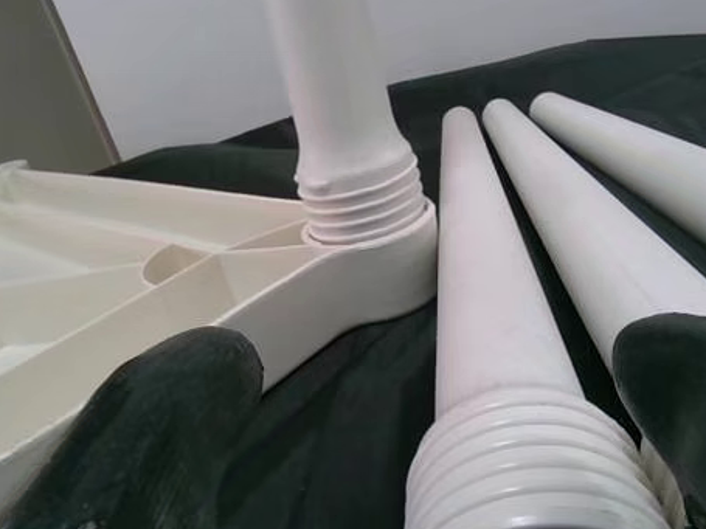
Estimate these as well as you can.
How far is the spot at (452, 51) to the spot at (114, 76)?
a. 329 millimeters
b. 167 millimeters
a
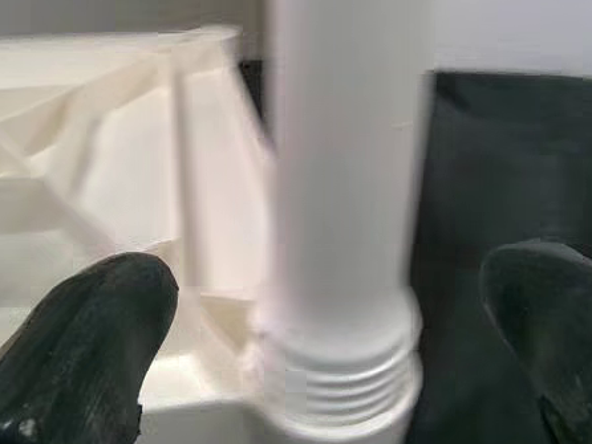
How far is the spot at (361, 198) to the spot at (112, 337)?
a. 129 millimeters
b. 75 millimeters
b
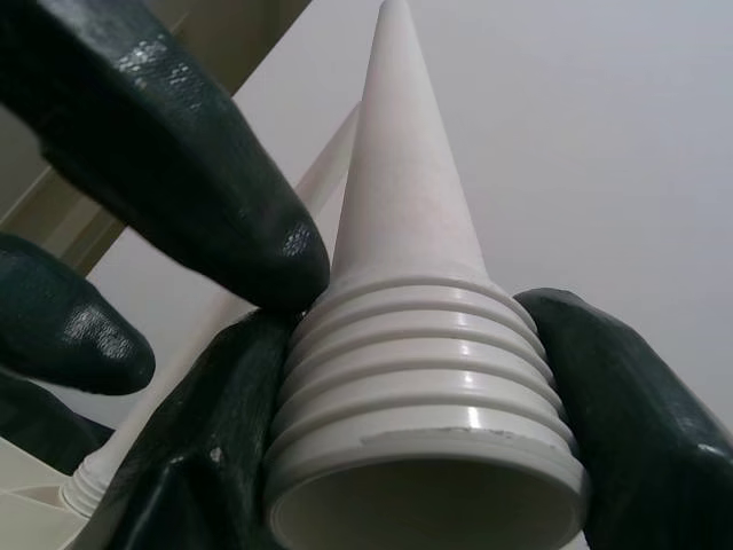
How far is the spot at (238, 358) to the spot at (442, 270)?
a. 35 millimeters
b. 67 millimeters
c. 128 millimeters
a
